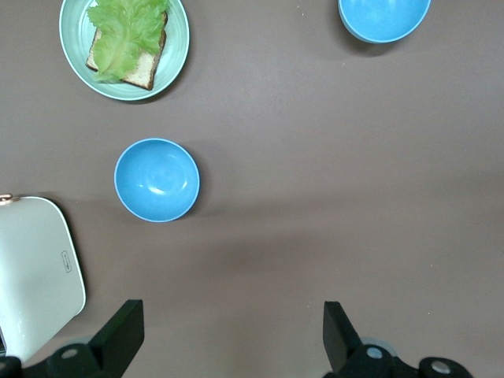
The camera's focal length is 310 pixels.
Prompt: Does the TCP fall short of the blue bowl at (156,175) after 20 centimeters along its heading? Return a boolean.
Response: True

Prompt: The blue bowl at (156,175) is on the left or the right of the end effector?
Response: Left.

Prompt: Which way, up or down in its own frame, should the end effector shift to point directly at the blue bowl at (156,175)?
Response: Up.

